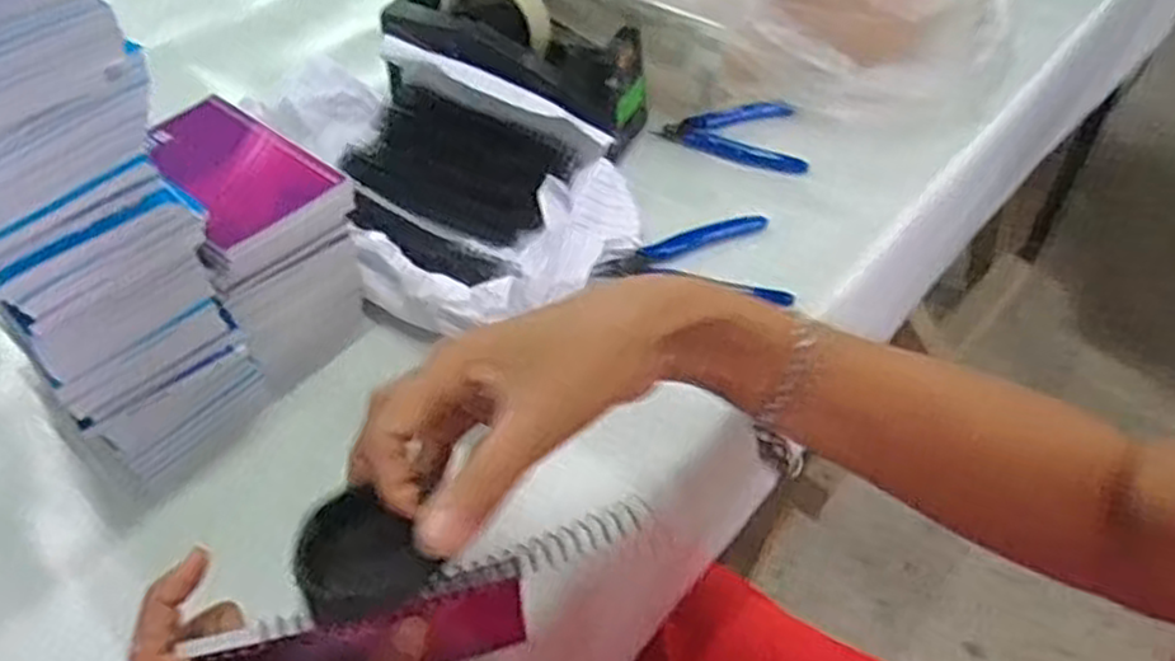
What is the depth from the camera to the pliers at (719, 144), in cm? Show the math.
Edge pixels: (659, 133), (807, 163)
Actual size across the line of sight: about 12.1 cm
Size in pixels = sqrt((807 - 659)^2 + (163 - 133)^2) = 151 px
Focal length: about 880 px
Depth = focal length * actual size / size in pixels = 880 * 12.1 / 151 = 70.5 cm
